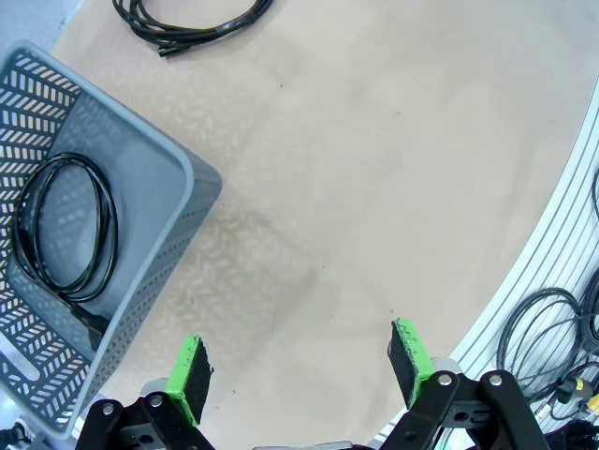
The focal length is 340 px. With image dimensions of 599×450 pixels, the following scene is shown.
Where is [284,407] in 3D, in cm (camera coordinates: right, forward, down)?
(-1.5, 35.1, 20.4)

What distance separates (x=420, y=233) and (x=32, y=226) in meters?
0.433

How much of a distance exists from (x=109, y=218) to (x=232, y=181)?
13.9cm

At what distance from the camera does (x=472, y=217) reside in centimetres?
32.2

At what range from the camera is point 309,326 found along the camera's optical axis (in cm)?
33.7

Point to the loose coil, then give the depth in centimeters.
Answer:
(187, 21), 29.4 centimeters

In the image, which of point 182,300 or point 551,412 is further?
point 551,412

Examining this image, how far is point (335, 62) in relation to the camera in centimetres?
30.1

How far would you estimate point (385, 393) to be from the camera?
34.9cm

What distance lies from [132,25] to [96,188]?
171 mm

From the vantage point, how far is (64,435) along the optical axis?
221 mm

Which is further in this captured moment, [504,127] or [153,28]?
[504,127]

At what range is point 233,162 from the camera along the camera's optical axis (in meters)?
0.314

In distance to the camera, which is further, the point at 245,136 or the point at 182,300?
the point at 182,300

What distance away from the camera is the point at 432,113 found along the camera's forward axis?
0.308 meters

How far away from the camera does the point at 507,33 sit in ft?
0.963

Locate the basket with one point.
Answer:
(140, 177)

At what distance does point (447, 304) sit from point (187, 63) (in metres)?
0.369

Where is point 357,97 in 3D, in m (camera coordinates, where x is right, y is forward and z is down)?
(0.057, 0.306, -0.127)
